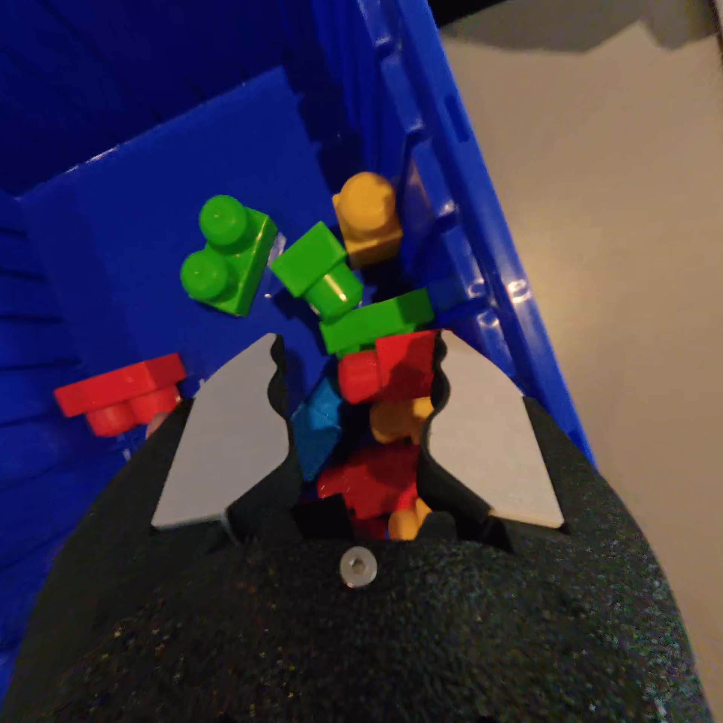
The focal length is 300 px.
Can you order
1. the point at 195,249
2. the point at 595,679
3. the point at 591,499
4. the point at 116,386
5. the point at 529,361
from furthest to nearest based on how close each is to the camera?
the point at 195,249 > the point at 116,386 > the point at 529,361 > the point at 591,499 > the point at 595,679

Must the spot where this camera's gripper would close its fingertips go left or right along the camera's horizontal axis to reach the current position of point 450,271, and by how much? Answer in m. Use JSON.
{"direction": "right", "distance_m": 0.036}

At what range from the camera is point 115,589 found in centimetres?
5.0

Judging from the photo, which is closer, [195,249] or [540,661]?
[540,661]

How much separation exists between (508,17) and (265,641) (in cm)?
30.8

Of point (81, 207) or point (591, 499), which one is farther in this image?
point (81, 207)

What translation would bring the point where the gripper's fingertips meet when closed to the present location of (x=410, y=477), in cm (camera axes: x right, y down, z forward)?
(2.9, 7.4, 2.2)

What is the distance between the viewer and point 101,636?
4.4 centimetres

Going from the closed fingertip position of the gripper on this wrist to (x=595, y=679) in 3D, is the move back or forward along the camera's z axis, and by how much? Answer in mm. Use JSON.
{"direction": "back", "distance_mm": 114}

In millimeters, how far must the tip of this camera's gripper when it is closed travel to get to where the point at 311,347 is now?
63

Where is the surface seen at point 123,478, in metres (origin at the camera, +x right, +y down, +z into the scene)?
(-0.053, 0.026, 0.068)

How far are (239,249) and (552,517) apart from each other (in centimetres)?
18.9

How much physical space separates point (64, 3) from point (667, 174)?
12.97 inches

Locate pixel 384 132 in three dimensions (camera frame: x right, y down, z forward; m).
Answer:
(0.010, -0.103, 0.136)

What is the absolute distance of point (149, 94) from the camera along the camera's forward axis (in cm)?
18.5

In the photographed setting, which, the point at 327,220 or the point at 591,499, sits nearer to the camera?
the point at 591,499

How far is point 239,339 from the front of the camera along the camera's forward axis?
20.9 centimetres

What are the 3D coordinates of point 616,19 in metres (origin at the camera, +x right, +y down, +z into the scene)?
(0.154, -0.206, 0.183)

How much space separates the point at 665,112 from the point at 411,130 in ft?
0.644

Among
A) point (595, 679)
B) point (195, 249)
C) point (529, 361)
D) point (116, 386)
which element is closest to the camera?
point (595, 679)

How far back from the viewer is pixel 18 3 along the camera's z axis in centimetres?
13.1

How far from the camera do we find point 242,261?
0.603 ft

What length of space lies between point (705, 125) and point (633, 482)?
22.6cm

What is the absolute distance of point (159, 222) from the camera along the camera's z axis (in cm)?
20.8

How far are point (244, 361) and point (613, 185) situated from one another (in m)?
0.243

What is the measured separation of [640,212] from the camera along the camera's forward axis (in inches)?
7.48

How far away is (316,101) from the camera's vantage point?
0.645 feet
